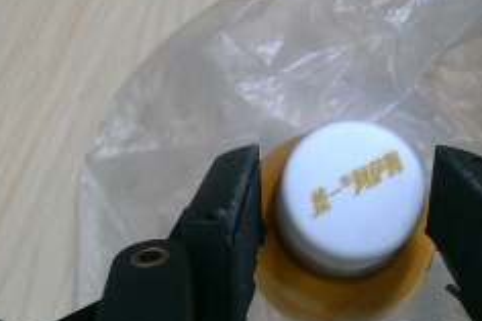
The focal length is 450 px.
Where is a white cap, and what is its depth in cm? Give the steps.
Pixel: (352, 189)
Edges: (285, 166), (412, 230)
Size in pixels = √((412 − 285)² + (230 − 166)²) = 142 px
Real size ≈ 2.5 cm
Depth = focal length × real size / size in pixels = 450 × 2.5 / 142 = 7.9 cm
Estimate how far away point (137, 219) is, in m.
0.24
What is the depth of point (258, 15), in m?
0.23
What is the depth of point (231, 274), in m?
0.07
